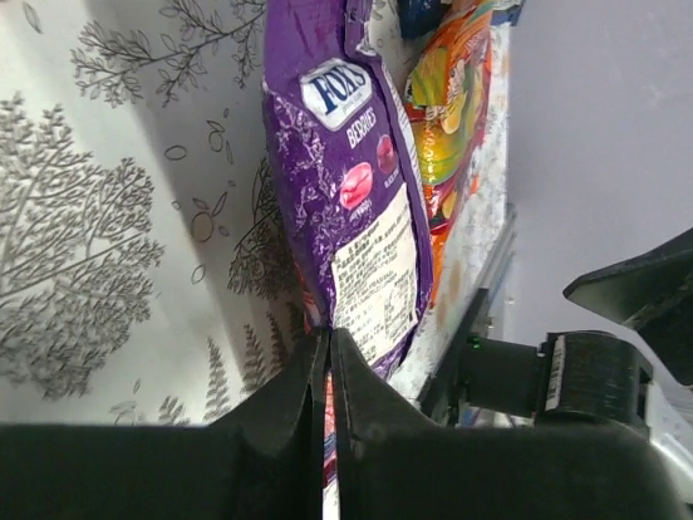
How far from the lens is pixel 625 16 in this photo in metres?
0.529

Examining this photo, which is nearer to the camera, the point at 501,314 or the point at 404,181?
the point at 404,181

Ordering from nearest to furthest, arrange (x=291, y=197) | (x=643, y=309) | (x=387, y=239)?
(x=291, y=197) < (x=387, y=239) < (x=643, y=309)

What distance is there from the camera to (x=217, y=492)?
33mm

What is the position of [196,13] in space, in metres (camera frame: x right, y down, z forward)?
(-0.041, -0.067, 0.134)

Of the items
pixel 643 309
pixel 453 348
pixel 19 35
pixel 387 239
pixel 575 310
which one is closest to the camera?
pixel 19 35

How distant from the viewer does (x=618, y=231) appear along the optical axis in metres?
0.645

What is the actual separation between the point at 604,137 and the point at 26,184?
2.091 feet

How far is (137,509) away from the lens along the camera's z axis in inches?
1.18

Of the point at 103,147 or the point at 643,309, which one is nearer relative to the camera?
the point at 103,147

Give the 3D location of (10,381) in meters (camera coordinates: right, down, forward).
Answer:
(-0.069, 0.025, 0.097)

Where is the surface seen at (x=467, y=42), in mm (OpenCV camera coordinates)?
(61, -109, 248)

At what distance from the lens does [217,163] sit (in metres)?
0.147

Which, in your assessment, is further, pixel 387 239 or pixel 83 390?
pixel 387 239

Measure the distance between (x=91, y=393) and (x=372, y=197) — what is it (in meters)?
0.089

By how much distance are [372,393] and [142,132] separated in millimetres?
85

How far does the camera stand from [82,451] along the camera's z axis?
0.106 feet

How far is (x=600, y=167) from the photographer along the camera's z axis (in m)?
0.613

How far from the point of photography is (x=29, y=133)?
97 millimetres

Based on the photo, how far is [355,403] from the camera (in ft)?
0.286

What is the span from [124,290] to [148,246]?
0.013m

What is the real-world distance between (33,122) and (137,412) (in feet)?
0.244

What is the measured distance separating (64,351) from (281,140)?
68 millimetres
